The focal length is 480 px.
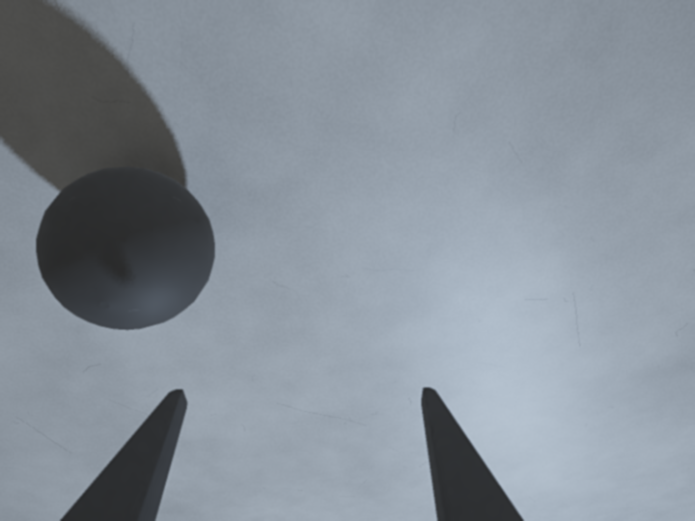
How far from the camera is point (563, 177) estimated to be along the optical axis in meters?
0.15

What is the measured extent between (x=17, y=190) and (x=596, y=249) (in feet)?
0.60

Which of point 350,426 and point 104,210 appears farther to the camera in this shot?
point 350,426

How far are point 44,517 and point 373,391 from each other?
205mm

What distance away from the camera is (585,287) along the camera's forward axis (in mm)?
176

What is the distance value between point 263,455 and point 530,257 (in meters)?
0.16

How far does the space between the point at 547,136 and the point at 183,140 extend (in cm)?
10.3

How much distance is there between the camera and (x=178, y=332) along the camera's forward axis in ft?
0.59

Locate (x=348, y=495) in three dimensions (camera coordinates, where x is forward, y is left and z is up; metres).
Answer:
(0.269, -0.001, -0.132)

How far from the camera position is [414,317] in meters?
0.18

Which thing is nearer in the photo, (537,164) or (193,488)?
(537,164)

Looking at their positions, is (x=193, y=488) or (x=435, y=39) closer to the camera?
(x=435, y=39)

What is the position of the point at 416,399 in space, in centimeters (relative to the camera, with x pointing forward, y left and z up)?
(21.5, -3.1, -6.2)

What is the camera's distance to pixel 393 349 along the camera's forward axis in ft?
0.63

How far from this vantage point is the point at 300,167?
0.14m

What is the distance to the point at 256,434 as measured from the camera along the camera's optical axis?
225mm

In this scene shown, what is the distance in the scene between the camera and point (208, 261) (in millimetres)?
126

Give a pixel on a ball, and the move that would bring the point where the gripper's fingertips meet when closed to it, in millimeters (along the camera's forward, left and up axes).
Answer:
[125, 248], offset (-1, 40, 33)
